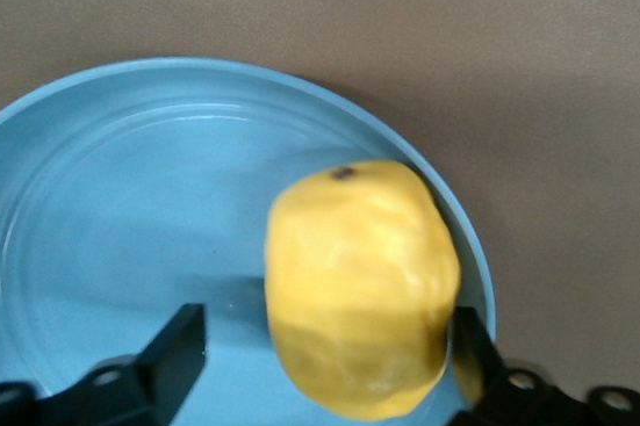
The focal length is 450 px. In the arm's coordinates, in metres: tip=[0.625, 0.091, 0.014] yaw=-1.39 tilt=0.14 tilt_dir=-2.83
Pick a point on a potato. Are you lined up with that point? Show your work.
Potato: at (360, 286)
Spot straight below the gripper: (333, 318)
Error right in the image ≈ 0.009 m
Error up in the image ≈ 0.032 m
Image right, in the arm's axes = (cos(yaw), sin(yaw)) = (cos(-1.39), sin(-1.39)) = (0.180, -0.984)
Image up, in the arm's axes = (-sin(yaw), cos(yaw)) = (0.984, 0.180)
Move = error right * image right + error up * image up = 0.009 * (0.180, -0.984) + 0.032 * (0.984, 0.180) = (0.033, -0.003) m
Goal = tip + move = (0.625, 0.091) + (0.033, -0.003) = (0.658, 0.088) m
Length of the move = sqrt(0.033^2 + (-0.003)^2) = 0.033 m
Lined up (within 0.02 m)? 0.033 >= 0.02, so no
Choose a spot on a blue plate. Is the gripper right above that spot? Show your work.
Blue plate: at (128, 177)
Spot straight below the gripper: (333, 318)
Error right in the image ≈ -0.071 m
Error up in the image ≈ 0.053 m
Image right, in the arm's axes = (cos(yaw), sin(yaw)) = (cos(-1.39), sin(-1.39)) = (0.180, -0.984)
Image up, in the arm's axes = (-sin(yaw), cos(yaw)) = (0.984, 0.180)
Move = error right * image right + error up * image up = -0.071 * (0.180, -0.984) + 0.053 * (0.984, 0.180) = (0.039, 0.079) m
Goal = tip + move = (0.625, 0.091) + (0.039, 0.079) = (0.664, 0.170) m
Length of the move = sqrt(0.039^2 + 0.079^2) = 0.088 m
Lined up (within 0.02 m)? 0.088 >= 0.02, so no
